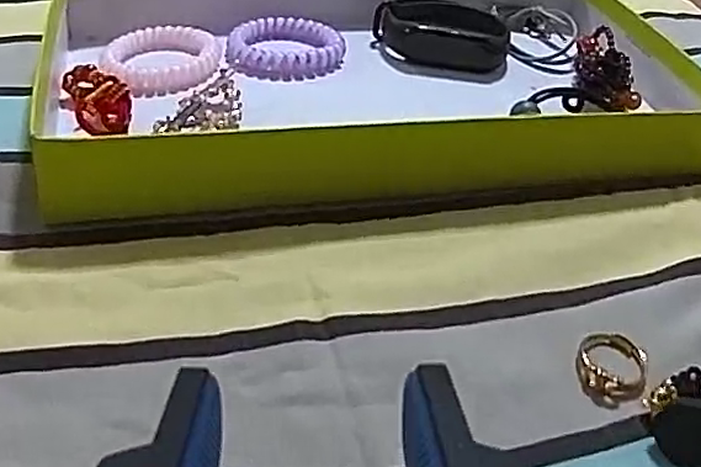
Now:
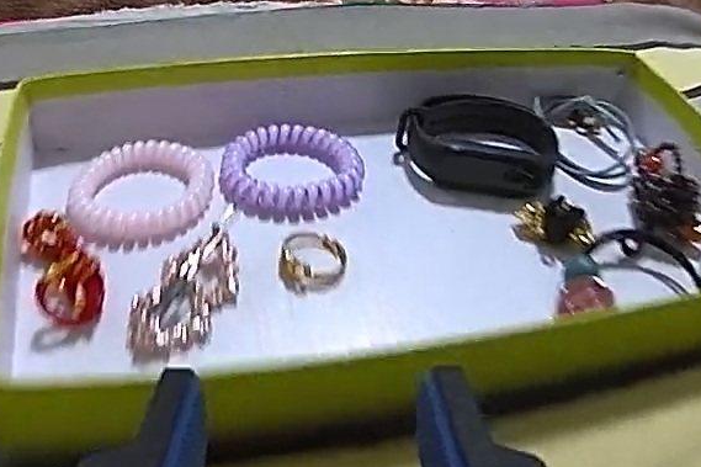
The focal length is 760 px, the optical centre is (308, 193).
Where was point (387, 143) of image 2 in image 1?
[366, 36]
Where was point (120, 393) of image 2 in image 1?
[147, 151]
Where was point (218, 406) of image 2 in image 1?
[225, 175]
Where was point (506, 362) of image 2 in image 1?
[459, 154]
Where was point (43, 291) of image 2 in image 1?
[81, 115]
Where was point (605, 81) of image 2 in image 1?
out of view
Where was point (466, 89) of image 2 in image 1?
out of view
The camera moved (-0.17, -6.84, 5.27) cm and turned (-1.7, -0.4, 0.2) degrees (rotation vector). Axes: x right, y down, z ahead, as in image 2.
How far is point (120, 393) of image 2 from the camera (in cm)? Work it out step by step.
Same point in image 1: (147, 151)
Lens distortion: too large to triangulate
Depth ≈ 17.7 cm
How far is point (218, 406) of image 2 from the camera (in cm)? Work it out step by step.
Same point in image 1: (225, 175)
Lens distortion: small
With the camera's turn undone = (225, 175) rotated by (1.7, 0.4, -0.2) degrees = (230, 153)
Disparity in y = 153 - 406 = -253 px
Pixels from centre = 153 - 193 = -40 px
Depth = (focal length · move down - pixels from centre · move ahead) / disparity = (760 · (-6.84) - (-40) · 5.27) / (-253) = (-5198.4 - (-210.8)) / (-253) = -4987.6 / (-253) = 19.7 cm
